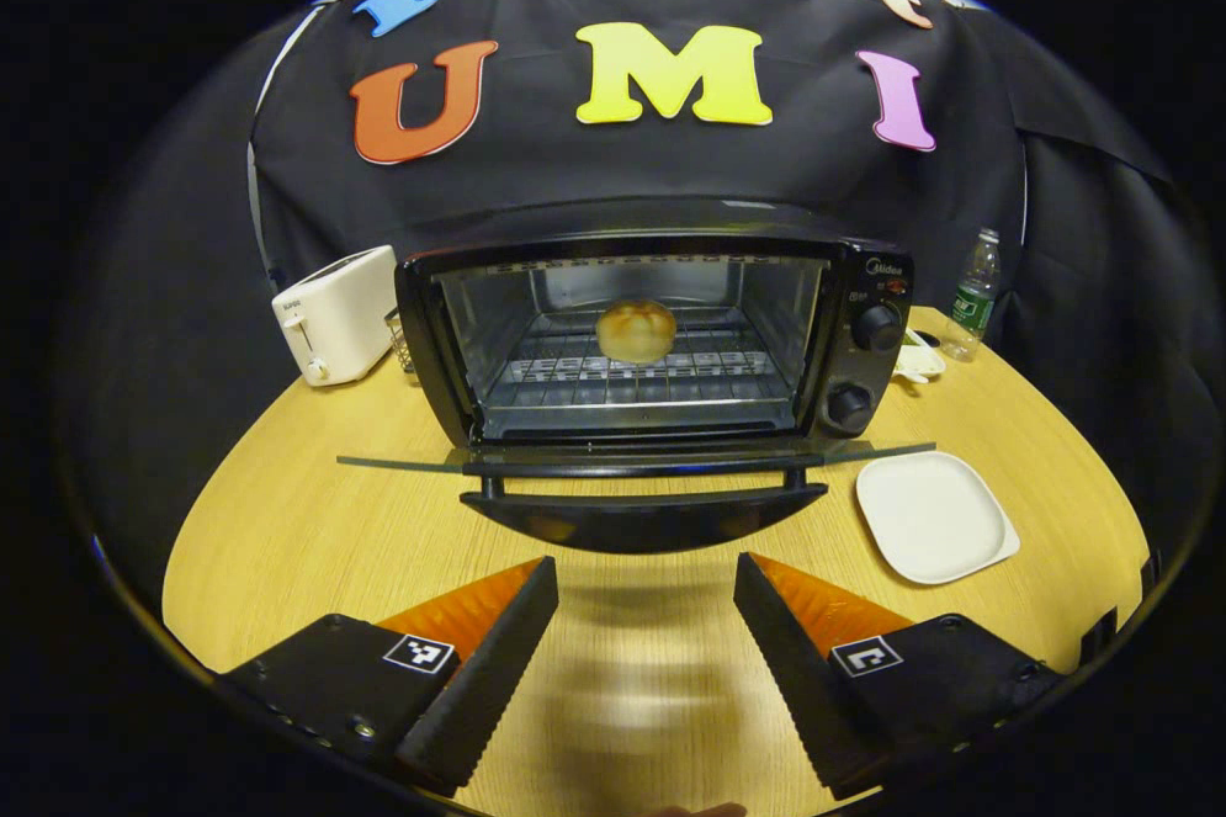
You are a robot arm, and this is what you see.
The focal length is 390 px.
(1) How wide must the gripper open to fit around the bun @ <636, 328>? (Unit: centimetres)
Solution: Somewhere near 6.2 centimetres.
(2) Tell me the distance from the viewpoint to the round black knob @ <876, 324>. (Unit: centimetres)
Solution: It's 20.6 centimetres away.
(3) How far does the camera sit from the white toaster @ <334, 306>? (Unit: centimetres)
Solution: The camera is 33.1 centimetres from the white toaster @ <334, 306>.
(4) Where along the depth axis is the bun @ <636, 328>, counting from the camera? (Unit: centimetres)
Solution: 30.1 centimetres, roughly.
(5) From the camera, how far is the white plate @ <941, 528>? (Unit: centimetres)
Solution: It's roughly 21.1 centimetres from the lens.
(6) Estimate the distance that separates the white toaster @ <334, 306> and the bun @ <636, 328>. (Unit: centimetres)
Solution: That's roughly 36.3 centimetres.
